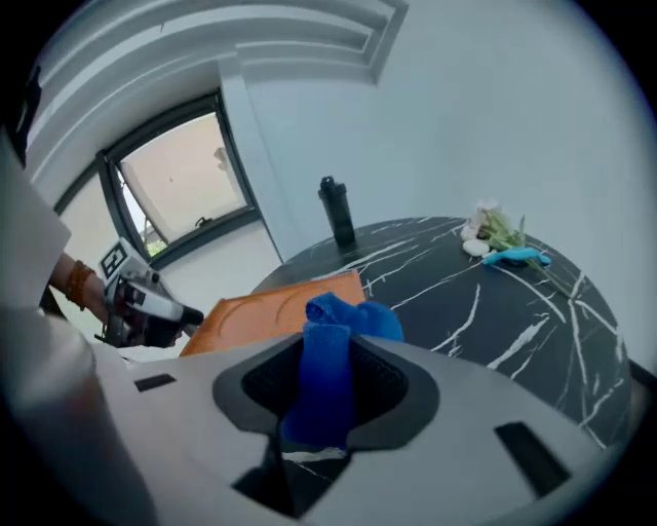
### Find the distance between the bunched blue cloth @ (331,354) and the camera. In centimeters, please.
That's 8.8 centimeters.

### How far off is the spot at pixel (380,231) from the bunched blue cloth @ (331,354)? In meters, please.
About 0.490 meters apart.

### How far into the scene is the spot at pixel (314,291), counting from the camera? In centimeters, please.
Looks like 20.6 centimeters.

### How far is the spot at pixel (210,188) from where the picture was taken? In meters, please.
Approximately 0.926 meters.

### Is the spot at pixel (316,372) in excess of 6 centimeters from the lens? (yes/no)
Yes

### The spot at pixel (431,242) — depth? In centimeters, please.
I'd say 35.7 centimeters.

